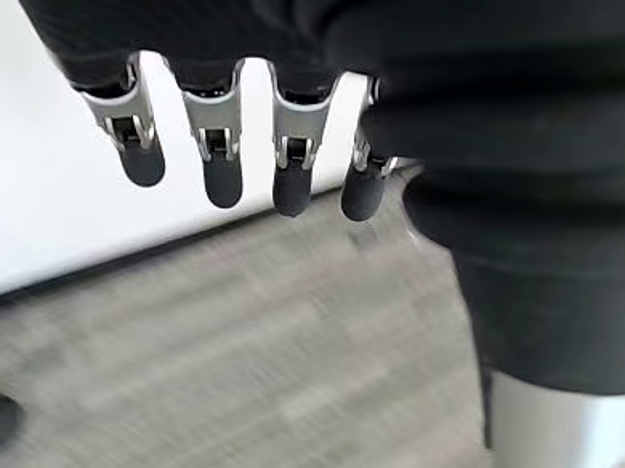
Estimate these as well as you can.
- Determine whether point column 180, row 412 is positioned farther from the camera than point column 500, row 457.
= yes
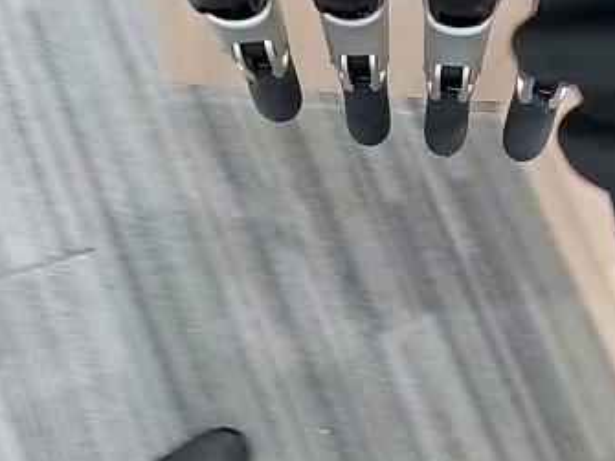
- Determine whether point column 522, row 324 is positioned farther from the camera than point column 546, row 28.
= yes
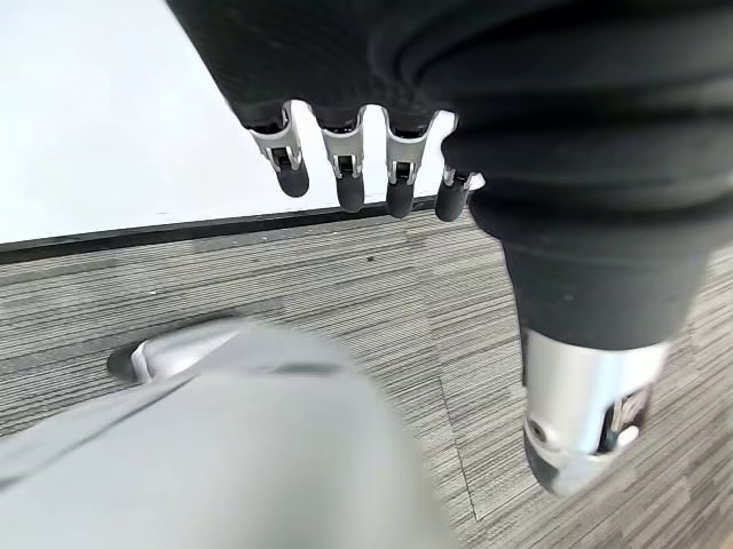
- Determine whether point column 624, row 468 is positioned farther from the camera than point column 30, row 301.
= yes
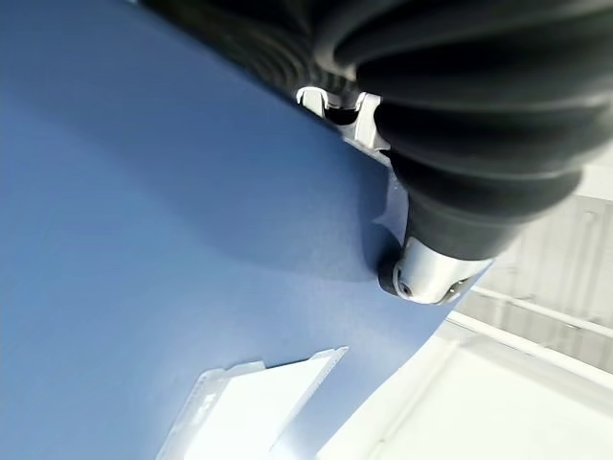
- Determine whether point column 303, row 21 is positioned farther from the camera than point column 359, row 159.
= no
